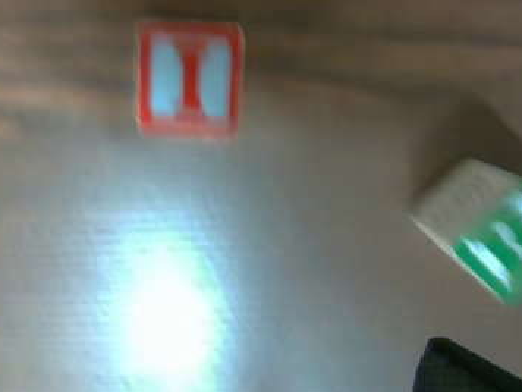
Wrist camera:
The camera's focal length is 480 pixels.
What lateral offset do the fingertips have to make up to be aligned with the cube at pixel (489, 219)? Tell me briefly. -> Best guess: 9.1 cm to the right.
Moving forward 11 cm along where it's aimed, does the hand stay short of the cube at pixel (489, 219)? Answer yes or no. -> No.
